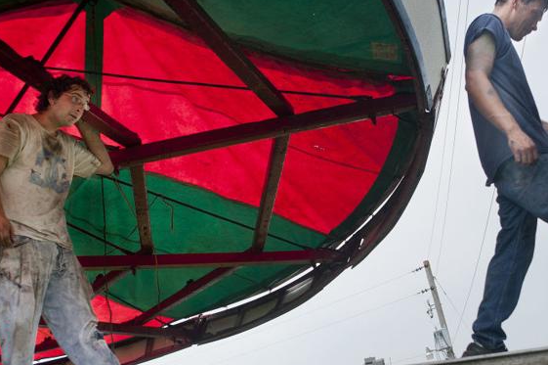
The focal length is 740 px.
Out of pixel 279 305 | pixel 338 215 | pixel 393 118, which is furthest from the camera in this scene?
pixel 279 305

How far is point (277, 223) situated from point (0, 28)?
3.19 m

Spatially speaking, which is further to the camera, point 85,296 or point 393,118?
point 393,118

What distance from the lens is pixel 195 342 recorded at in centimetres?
985

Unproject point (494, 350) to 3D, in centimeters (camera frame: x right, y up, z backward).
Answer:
(122, -93, -390)

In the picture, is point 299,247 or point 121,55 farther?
point 299,247

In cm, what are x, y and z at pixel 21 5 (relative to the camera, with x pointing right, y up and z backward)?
(-193, 136, -633)

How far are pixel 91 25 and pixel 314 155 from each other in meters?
2.23

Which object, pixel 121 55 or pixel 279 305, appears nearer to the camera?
pixel 121 55

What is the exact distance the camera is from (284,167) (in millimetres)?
7569

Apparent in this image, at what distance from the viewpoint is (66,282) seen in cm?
442

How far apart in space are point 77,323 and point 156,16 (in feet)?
9.30

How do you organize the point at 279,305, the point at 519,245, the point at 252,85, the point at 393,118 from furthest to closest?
the point at 279,305
the point at 393,118
the point at 252,85
the point at 519,245

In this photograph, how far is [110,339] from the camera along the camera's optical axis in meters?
10.7

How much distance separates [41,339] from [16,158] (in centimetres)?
636

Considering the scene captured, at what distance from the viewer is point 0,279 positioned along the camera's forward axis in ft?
13.5

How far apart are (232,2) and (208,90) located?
1331 mm

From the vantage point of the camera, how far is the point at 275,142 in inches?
240

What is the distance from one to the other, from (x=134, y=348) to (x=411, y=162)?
5.93 metres

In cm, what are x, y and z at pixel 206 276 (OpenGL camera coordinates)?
(-74, -107, -848)

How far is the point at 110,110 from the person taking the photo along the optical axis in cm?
752

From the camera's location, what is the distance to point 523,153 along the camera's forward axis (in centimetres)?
404

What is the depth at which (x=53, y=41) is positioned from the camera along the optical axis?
6547 mm
